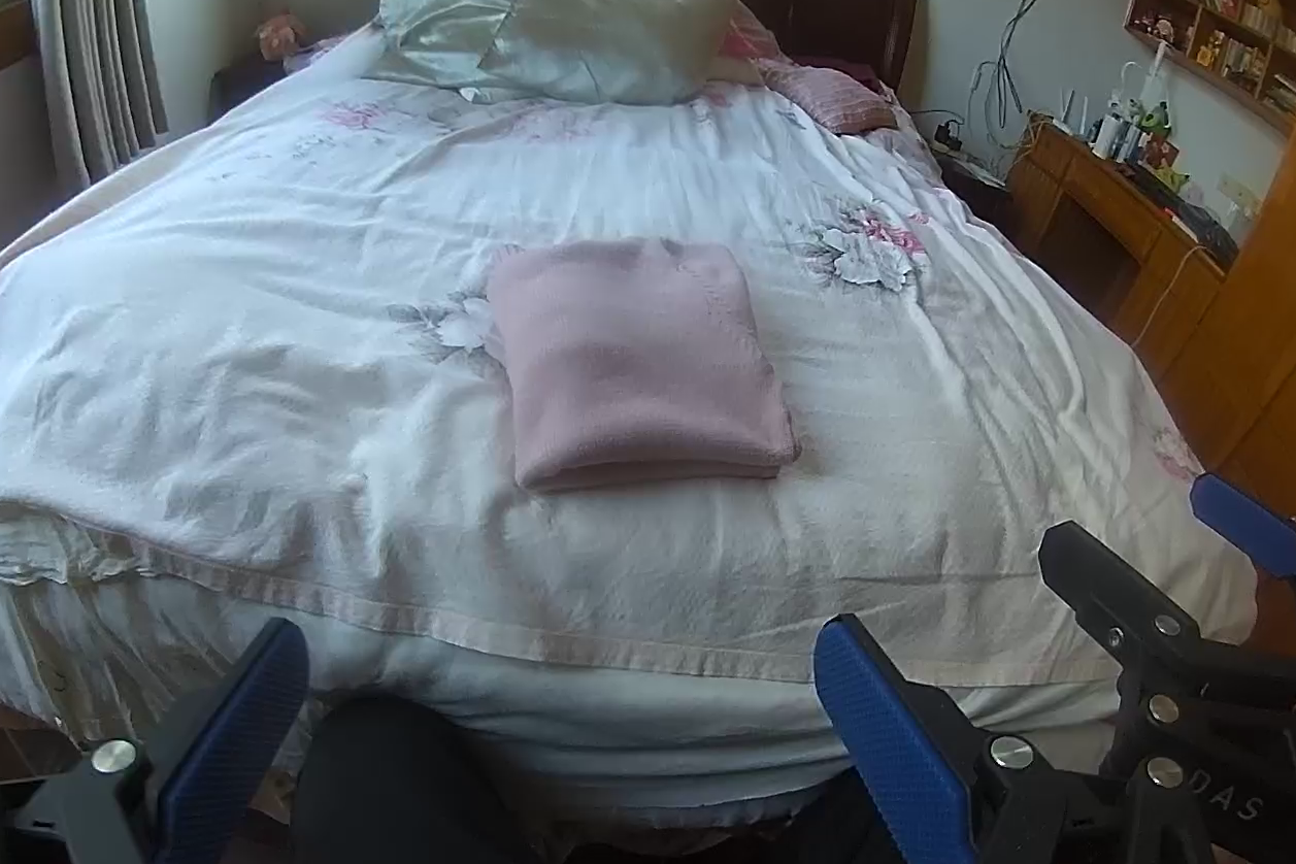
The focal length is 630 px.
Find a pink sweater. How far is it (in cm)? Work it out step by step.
Pixel: (632, 359)
Opposite edges: (506, 369), (762, 354)
Apparent span = √((762 − 506)² + (369 − 354)²) = 256 px
Physical span ≈ 20.8 cm
Depth = focal length × physical span / apparent span = 630 × 20.8 / 256 = 51.2 cm
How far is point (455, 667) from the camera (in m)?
0.404
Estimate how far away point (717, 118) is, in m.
1.078
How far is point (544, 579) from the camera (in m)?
0.416
